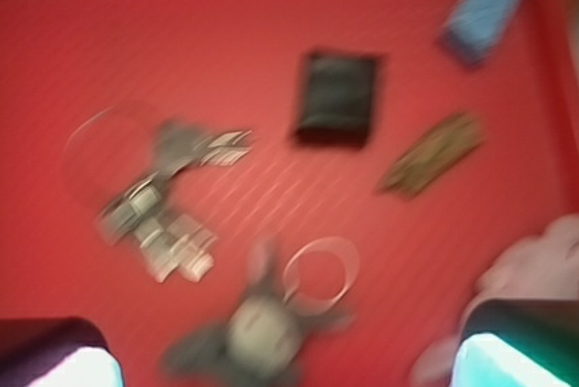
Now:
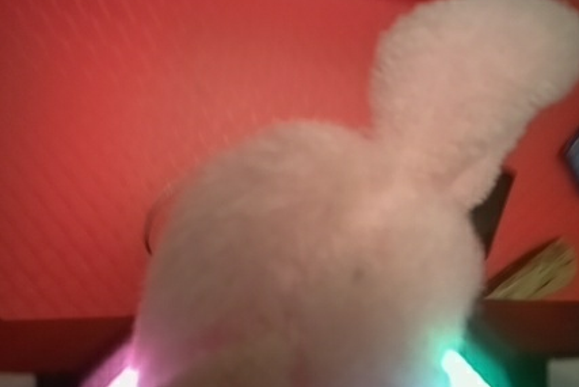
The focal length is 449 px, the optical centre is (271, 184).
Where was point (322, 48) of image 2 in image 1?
[192, 19]
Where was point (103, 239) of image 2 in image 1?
[48, 213]
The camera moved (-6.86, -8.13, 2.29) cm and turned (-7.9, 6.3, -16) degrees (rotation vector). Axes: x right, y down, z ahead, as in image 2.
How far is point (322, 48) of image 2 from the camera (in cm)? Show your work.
Same point in image 1: (192, 19)
Lens distortion: small
With the camera's turn undone = (192, 19) rotated by (7.9, -6.3, 16) degrees = (196, -84)
Shift in y = -84 - 48 = -132 px
Pixels from centre = -84 - 184 = -268 px
Depth = (focal length * move down - pixels from centre * move ahead) / shift = (449 * (-8.13) - (-268) * 2.29) / (-132) = (-3650.37 - (-613.72)) / (-132) = -3036.65 / (-132) = 23.0 cm
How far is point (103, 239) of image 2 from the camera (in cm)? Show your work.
Same point in image 1: (48, 213)
Lens distortion: small
With the camera's turn undone = (48, 213) rotated by (7.9, -6.3, 16) degrees = (-10, 77)
Shift in y = 77 - 239 = -162 px
Pixels from centre = 77 - 184 = -107 px
Depth = (focal length * move down - pixels from centre * move ahead) / shift = (449 * (-8.13) - (-107) * 2.29) / (-162) = (-3650.37 - (-245.03)) / (-162) = -3405.34 / (-162) = 21.0 cm
